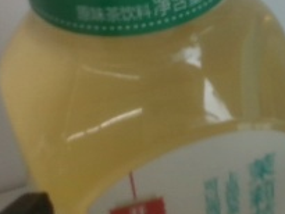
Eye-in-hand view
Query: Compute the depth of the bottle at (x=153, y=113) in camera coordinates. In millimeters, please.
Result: 259 millimeters
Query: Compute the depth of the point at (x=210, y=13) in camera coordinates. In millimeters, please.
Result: 264 millimeters
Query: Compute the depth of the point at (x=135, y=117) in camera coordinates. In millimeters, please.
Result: 257 millimeters
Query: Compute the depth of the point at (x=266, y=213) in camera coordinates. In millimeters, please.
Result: 262 millimeters
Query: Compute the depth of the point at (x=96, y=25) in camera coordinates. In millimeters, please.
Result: 250 millimeters
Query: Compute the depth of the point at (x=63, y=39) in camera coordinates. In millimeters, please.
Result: 253 millimeters
